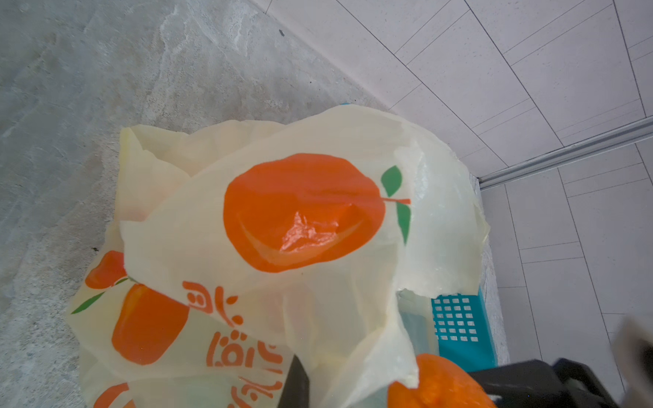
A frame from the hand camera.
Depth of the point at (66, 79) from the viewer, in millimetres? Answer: 214
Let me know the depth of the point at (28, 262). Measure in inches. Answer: 6.6
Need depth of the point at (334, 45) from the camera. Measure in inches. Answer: 19.3
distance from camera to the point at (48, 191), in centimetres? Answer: 18.5
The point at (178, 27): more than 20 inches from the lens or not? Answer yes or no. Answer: No
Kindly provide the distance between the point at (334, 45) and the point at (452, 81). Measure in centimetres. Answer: 27.1
